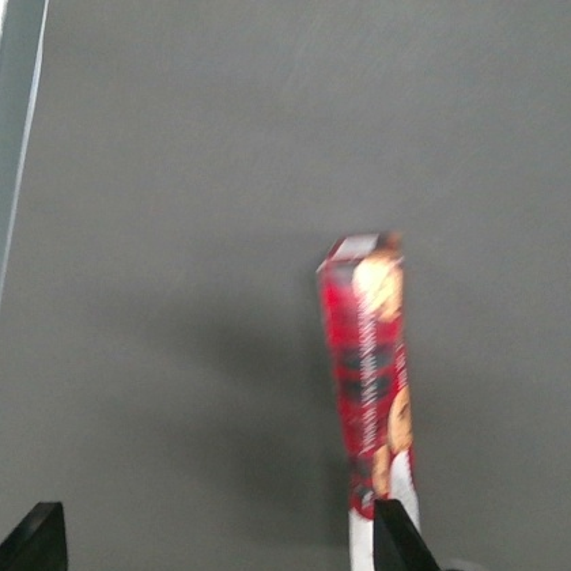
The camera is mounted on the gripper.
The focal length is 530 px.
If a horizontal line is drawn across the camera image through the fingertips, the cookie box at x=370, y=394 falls above it.
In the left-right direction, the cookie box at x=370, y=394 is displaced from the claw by 0.08 m to the right.
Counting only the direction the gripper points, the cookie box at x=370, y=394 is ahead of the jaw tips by 0.14 m.
